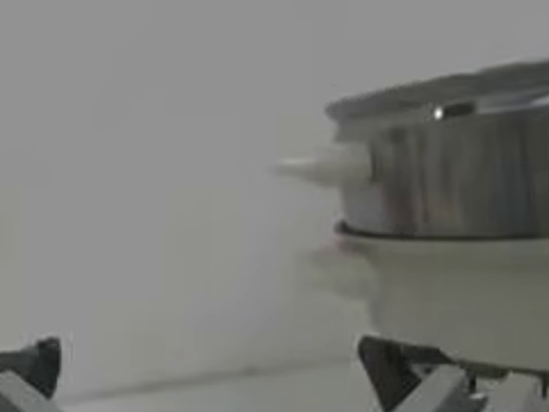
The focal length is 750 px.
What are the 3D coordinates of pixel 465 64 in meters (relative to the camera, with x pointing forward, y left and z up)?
(0.761, -0.183, 0.138)

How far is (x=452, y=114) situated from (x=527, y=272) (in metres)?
0.076

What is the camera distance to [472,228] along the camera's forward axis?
0.353m

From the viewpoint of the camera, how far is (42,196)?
2.326 ft

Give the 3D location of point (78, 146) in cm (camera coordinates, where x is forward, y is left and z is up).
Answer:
(71.0, 19.0, 5.7)

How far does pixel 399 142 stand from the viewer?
381mm

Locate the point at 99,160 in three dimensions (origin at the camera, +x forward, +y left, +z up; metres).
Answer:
(0.714, 0.171, 0.044)

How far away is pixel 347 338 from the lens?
2.502 ft

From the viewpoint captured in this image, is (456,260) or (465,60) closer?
(456,260)

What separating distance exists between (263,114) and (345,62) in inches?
3.72

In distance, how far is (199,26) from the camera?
2.360ft

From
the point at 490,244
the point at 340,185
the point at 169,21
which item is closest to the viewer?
the point at 490,244

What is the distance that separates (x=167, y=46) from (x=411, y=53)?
9.34 inches

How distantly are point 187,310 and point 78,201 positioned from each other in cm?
15.2

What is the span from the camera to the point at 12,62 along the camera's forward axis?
695 millimetres

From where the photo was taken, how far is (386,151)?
0.389 metres

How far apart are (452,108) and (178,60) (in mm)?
414

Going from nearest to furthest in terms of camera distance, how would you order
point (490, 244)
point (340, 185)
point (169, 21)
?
point (490, 244) → point (340, 185) → point (169, 21)

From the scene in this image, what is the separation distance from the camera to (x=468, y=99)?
34.9 cm

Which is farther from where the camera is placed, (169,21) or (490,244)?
(169,21)

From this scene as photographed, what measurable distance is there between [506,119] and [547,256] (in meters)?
0.060

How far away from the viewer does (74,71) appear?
2.311ft

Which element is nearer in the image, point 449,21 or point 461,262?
point 461,262
